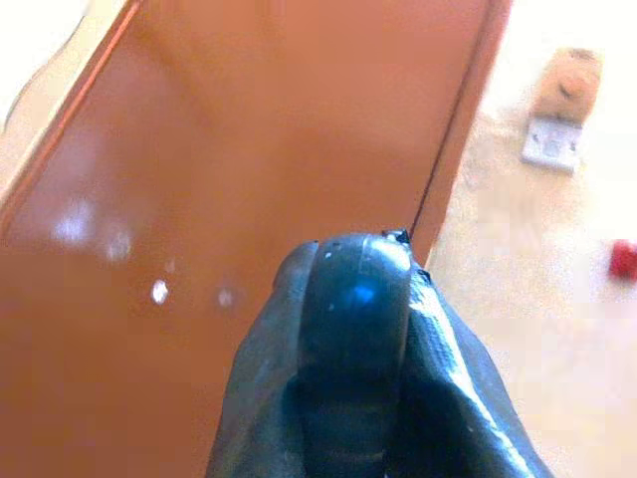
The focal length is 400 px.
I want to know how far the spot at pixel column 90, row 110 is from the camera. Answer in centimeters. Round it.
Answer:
88 centimeters
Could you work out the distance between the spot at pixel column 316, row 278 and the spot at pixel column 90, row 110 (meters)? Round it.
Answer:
1.00 meters
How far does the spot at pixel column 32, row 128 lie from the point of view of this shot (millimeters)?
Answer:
896 millimeters
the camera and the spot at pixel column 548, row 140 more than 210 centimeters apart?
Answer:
nope
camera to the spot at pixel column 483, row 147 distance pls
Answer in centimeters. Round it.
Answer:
90 centimeters
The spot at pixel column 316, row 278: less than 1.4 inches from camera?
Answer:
nope
